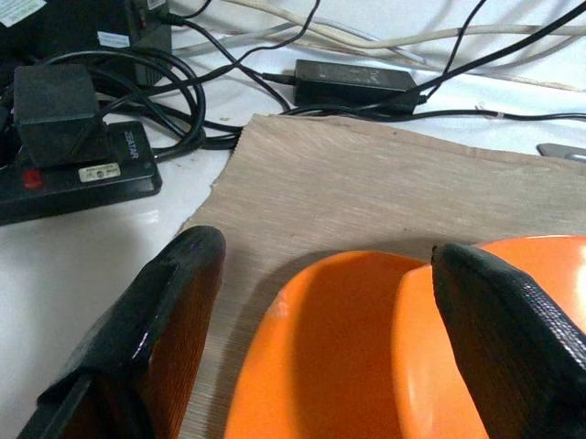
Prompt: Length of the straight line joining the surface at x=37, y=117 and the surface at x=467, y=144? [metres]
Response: 0.375 m.

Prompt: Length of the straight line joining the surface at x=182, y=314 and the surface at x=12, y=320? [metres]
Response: 0.176 m.

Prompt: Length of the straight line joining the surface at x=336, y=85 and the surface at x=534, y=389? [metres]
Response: 0.365 m.

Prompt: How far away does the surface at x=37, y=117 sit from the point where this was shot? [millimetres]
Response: 202 mm.

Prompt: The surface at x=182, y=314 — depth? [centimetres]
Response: 7.0 cm.

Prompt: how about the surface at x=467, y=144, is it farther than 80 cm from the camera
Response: Nope.

